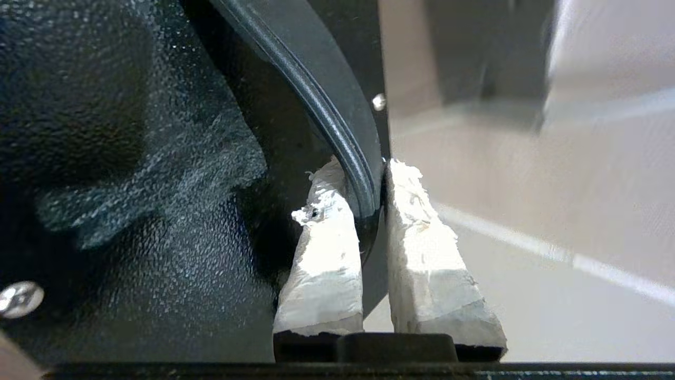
| the spot at (471, 23)/the spot at (540, 121) closer to camera | The spot at (471, 23) |
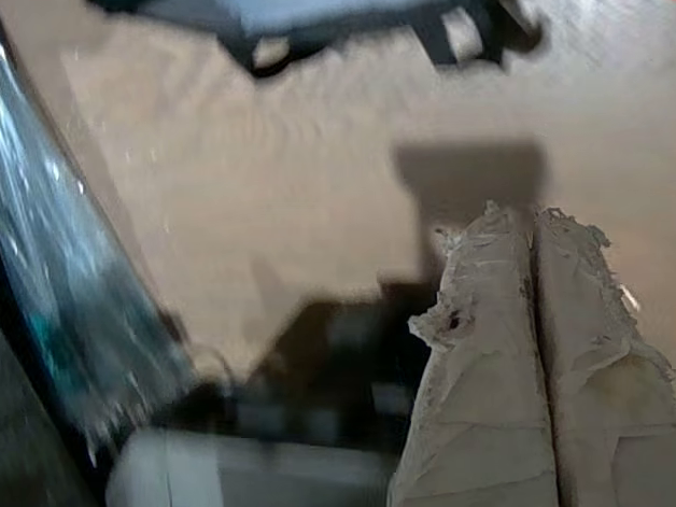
| the spot at (313, 293)/the spot at (516, 164) closer to camera | The spot at (516, 164) |
